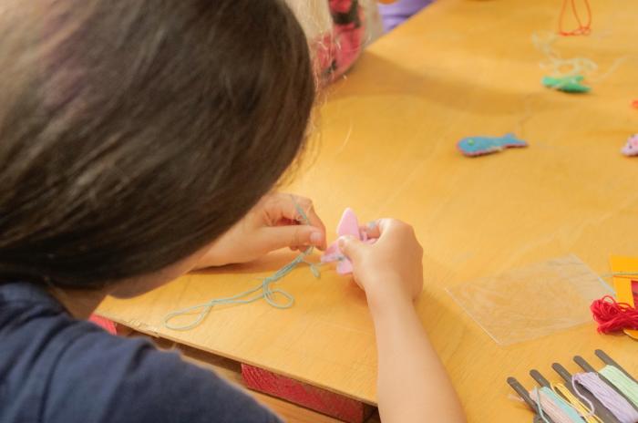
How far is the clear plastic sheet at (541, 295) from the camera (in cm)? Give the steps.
Edges: (471, 318), (603, 280)
Real size ≈ 16.1 cm
Size in pixels = √((603 - 471)² + (318 - 280)²) = 137 px
Focal length ≈ 790 px
Distance from the camera = focal length × real size / size in pixels = 790 × 16.1 / 137 = 92.8 cm
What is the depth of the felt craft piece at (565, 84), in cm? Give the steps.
Edges: (542, 84), (586, 84)
Real size ≈ 7.8 cm
Size in pixels = 586 - 542 = 44 px
Distance from the camera = focal length × real size / size in pixels = 790 × 7.8 / 44 = 140.0 cm
